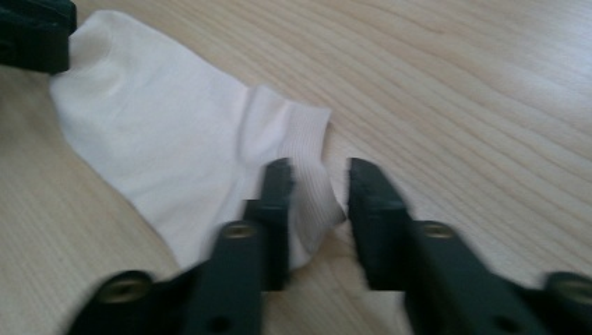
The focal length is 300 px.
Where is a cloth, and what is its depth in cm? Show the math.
Position in the image: (178, 131)
Opposite edges: (158, 232), (231, 76)
Size in pixels = √((231 - 158)² + (232 - 76)²) = 172 px
Real size ≈ 8.6 cm
Distance from the camera = focal length × real size / size in pixels = 300 × 8.6 / 172 = 15.0 cm
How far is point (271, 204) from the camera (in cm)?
7.5
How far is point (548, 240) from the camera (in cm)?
11.5
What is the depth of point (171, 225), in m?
0.119
